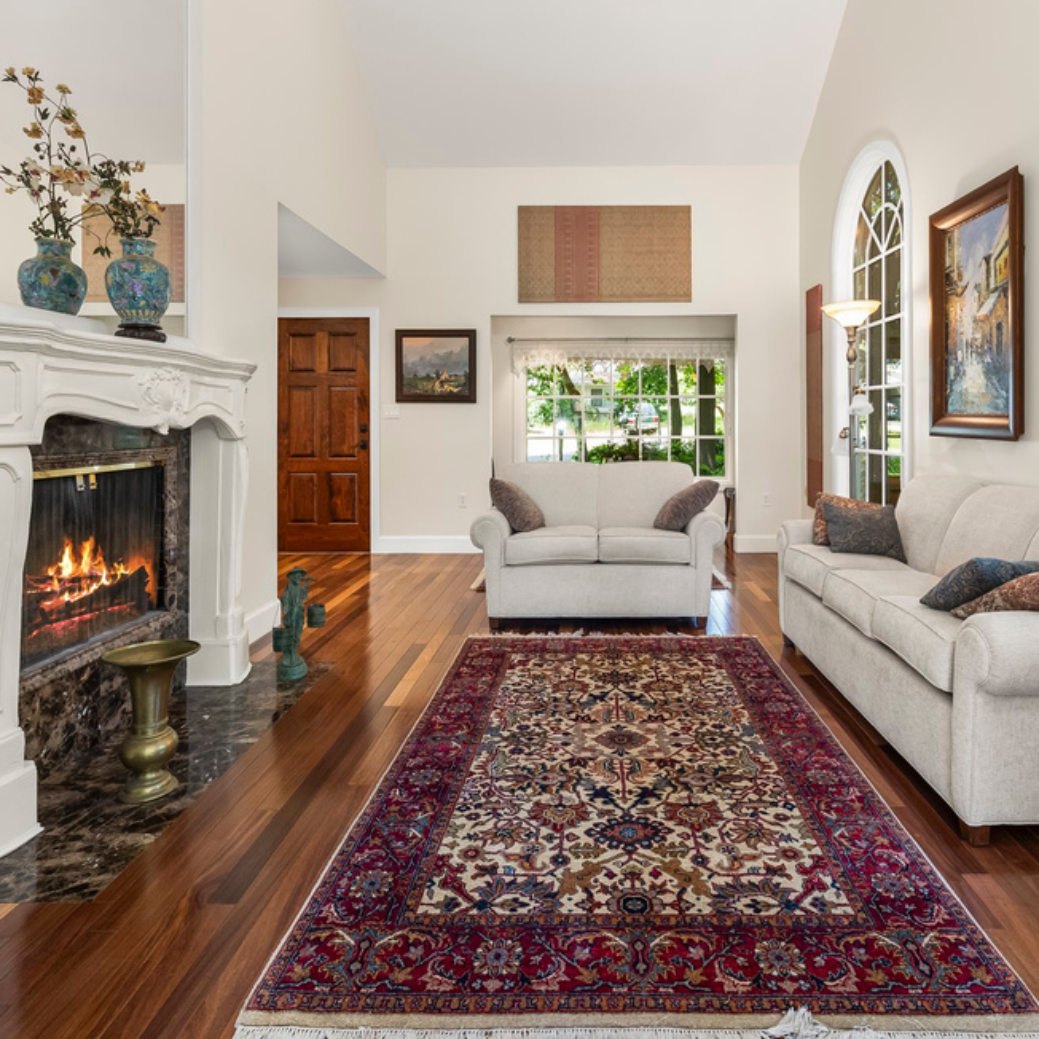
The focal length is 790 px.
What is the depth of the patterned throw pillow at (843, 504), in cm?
391.8
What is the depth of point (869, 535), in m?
3.75
